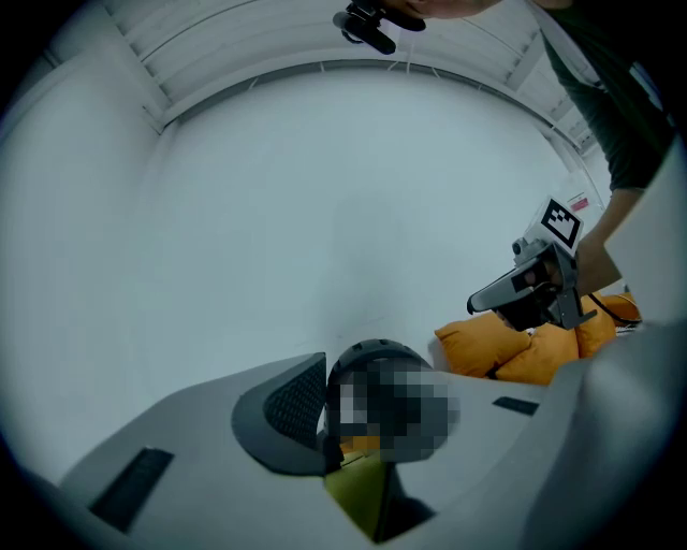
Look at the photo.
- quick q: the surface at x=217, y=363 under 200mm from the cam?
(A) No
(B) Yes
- A
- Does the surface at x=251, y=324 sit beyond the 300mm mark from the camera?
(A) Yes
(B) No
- A
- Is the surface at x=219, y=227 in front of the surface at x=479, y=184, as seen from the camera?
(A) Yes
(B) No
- A
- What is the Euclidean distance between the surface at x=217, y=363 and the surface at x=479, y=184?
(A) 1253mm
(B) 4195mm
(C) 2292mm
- A
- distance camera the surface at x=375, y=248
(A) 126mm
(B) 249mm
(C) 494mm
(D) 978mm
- C
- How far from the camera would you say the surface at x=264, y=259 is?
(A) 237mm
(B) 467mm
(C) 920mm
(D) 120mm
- B
